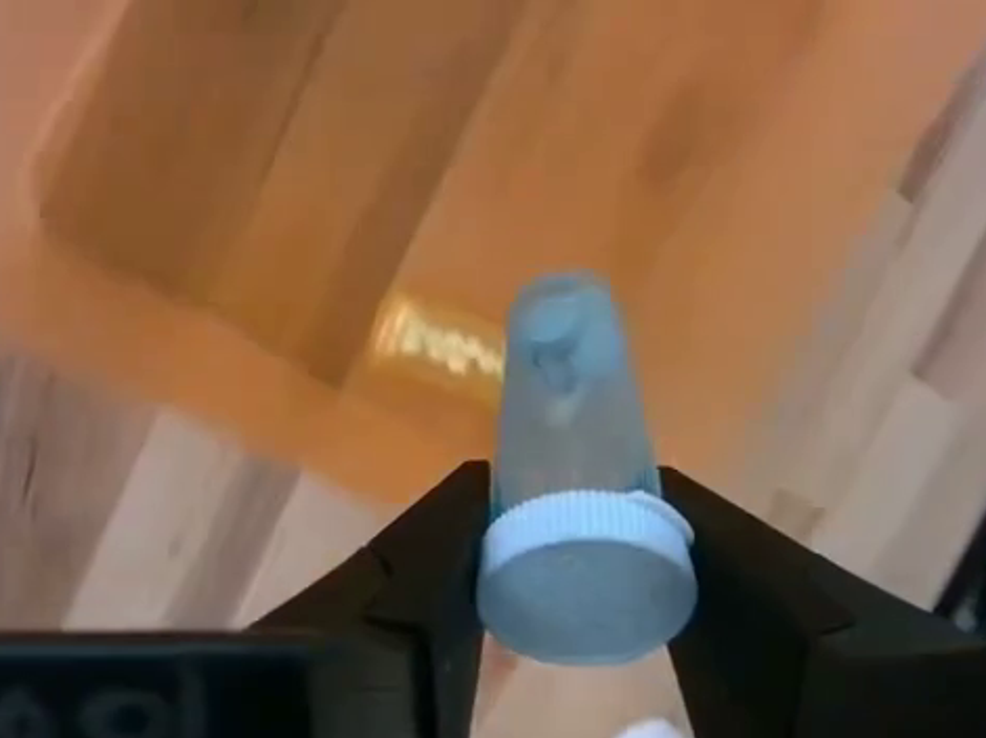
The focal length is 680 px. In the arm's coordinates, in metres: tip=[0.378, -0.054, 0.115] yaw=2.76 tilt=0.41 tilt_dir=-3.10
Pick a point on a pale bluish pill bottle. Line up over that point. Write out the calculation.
Pale bluish pill bottle: pixel (567, 428)
Spot straight below the gripper: (414, 381)
Error right in the picture ≈ -0.009 m (measured in the arm's xy plane; from this camera angle, the point appears right of the landing spot)
Error up in the picture ≈ 0.016 m (measured in the arm's xy plane; from this camera angle, the point appears below the landing spot)
Picture right, in the arm's axes = (cos(yaw), sin(yaw)) = (cos(2.76), sin(2.76)) = (-0.928, 0.372)
Picture up, in the arm's axes = (-sin(yaw), cos(yaw)) = (-0.372, -0.928)
Move = error right × picture right + error up × picture up = -0.009 × (-0.928, 0.372) + 0.016 × (-0.372, -0.928) = (0.002, -0.018) m
New position = tip + move = (0.378, -0.054) + (0.002, -0.018) = (0.380, -0.072) m
Distance to move = √(0.002² + (-0.018)²) = 0.018 m
Already lined up (within 0.02 m)? 0.018 < 0.02, so yes
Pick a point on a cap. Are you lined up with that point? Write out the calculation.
Cap: pixel (588, 571)
Spot straight below the gripper: (414, 381)
Error right in the picture ≈ -0.013 m (measured in the arm's xy plane; from this camera angle, the point appears right of the landing spot)
Error up in the picture ≈ 0.003 m
Picture right, in the arm's axes = (cos(yaw), sin(yaw)) = (cos(2.76), sin(2.76)) = (-0.928, 0.372)
Picture up, in the arm's axes = (-sin(yaw), cos(yaw)) = (-0.372, -0.928)
Move = error right × picture right + error up × picture up = -0.013 × (-0.928, 0.372) + 0.003 × (-0.372, -0.928) = (0.011, -0.008) m
New position = tip + move = (0.378, -0.054) + (0.011, -0.008) = (0.389, -0.062) m
Distance to move = √(0.011² + (-0.008)²) = 0.014 m
Lined up (within 0.02 m)? 0.014 < 0.02, so yes
